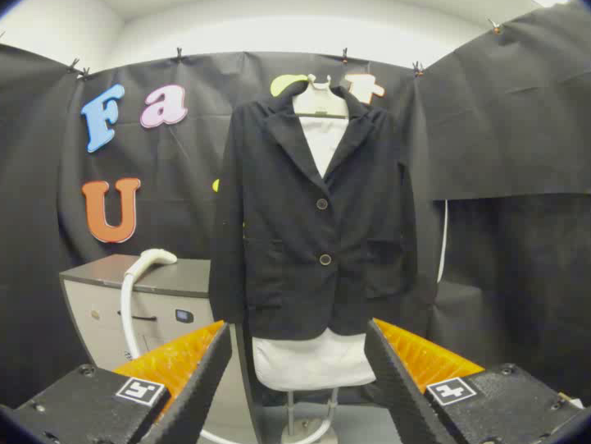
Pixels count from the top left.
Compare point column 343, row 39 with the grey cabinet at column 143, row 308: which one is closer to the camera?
The grey cabinet at column 143, row 308.
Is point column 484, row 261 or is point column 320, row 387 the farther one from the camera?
Point column 484, row 261.
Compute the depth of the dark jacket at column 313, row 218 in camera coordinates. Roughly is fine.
522 millimeters.
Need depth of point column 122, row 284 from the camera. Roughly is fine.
496 millimeters.
